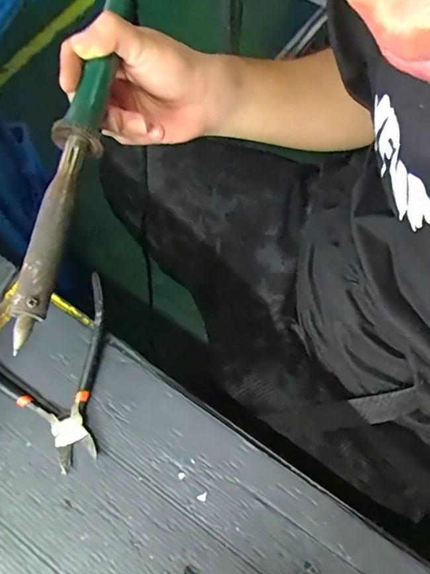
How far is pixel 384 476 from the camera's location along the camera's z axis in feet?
1.368

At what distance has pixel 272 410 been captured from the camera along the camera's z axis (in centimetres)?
46.3

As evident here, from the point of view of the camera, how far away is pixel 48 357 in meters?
0.353

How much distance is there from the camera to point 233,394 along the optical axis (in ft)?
1.605

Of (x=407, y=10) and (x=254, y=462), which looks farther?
(x=254, y=462)

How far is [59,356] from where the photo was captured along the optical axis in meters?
0.355

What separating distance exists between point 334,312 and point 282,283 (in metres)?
0.086

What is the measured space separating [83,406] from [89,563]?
0.107 m

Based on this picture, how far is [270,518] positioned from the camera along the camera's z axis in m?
0.310

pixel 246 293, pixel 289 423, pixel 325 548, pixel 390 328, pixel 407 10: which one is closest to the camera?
pixel 407 10

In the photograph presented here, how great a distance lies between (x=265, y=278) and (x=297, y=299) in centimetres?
5.4

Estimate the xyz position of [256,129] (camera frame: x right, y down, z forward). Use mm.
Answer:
(37, -140, 400)

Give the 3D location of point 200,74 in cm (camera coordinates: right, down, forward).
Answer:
(-1.1, -15.7, 33.5)

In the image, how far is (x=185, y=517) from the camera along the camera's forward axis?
1.023 feet

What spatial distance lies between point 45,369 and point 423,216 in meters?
0.298

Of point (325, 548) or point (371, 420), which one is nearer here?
point (325, 548)

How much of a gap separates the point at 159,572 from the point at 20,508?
11.1 centimetres

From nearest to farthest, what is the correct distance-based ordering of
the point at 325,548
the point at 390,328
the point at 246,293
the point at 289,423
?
the point at 325,548 → the point at 390,328 → the point at 289,423 → the point at 246,293

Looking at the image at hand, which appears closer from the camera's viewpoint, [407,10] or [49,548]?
[407,10]

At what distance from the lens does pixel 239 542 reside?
12.04 inches

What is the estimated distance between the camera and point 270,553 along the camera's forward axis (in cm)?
30.3

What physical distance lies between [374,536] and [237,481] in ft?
0.334

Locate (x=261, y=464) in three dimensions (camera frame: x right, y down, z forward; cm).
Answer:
(3.4, 12.9, 32.0)
